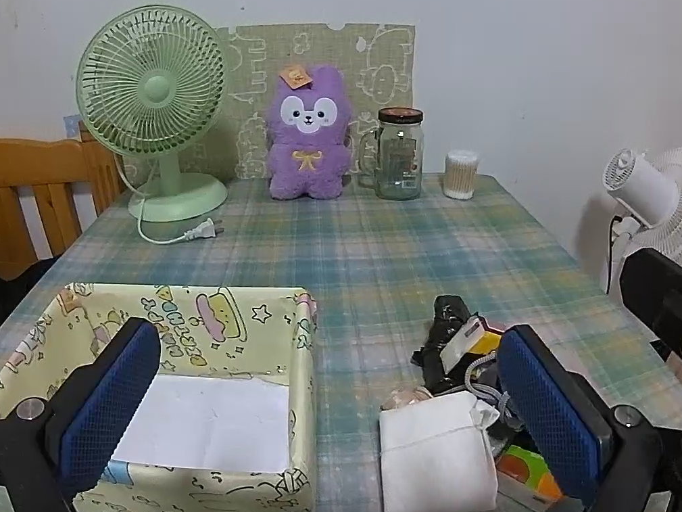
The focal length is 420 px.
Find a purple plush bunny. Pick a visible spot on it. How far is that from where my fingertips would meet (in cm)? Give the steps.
Where the fingertips would meet: at (325, 312), depth ≈ 13.1 cm
Purple plush bunny: at (308, 120), depth ≈ 65.7 cm
Ahead = object depth - fingertip depth = 65.7 - 13.1 = 52.6 cm
Right of the fingertips ≈ -2.8 cm
Down from the fingertips ≈ -16.8 cm
Straight-line distance = sqrt(ahead^2 + right^2 + down^2) = sqrt(52.6^2 + (-2.8)^2 + (-16.8)^2) = 55.3 cm
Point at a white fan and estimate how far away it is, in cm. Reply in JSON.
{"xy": [672, 196], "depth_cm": 60.5}
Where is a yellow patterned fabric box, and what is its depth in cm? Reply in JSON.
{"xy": [240, 333], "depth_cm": 29.3}
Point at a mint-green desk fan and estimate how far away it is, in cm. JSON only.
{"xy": [151, 74], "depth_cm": 49.5}
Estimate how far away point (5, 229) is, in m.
0.770
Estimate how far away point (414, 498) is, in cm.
19.9
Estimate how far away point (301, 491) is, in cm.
15.5
